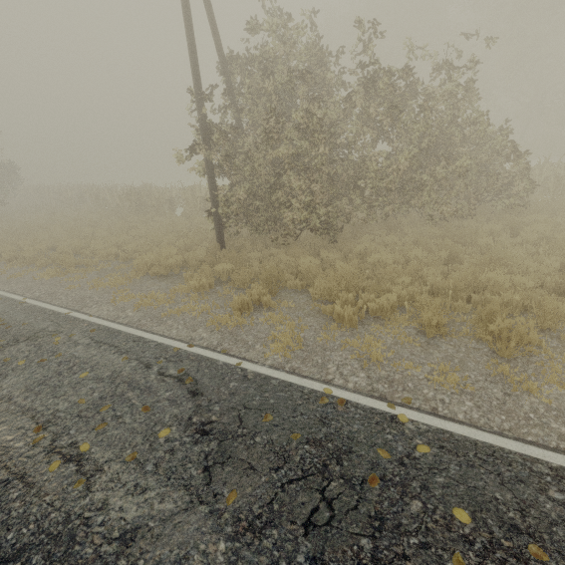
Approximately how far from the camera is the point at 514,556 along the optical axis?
271 cm

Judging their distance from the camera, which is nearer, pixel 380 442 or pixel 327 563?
pixel 327 563

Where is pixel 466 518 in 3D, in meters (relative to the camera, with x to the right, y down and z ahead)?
(1.72, 2.21, 2.99)

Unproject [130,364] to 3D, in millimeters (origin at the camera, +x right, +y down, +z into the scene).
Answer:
(-2754, 1476, 5755)

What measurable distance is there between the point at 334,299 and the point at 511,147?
909cm

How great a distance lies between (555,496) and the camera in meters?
3.13

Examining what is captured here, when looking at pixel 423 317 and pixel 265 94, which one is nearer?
pixel 423 317

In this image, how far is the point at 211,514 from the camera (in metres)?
3.22

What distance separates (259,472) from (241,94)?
35.3ft

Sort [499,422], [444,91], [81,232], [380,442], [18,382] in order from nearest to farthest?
[380,442], [499,422], [18,382], [444,91], [81,232]

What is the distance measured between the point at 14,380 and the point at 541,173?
19.5m

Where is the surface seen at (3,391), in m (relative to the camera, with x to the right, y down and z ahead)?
(-4.67, 1.82, 5.33)

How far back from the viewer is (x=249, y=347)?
20.3 feet

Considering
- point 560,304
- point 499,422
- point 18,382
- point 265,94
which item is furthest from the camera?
point 265,94

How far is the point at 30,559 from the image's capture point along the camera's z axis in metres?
3.00

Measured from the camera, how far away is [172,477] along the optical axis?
3.63m

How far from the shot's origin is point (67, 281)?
420 inches

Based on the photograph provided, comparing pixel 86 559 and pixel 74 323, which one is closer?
pixel 86 559

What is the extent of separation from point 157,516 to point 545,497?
3.85 m

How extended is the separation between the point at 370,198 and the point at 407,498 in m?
9.73

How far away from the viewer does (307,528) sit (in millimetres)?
3031

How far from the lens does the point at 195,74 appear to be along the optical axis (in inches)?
365

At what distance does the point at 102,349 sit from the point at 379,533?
5.67m
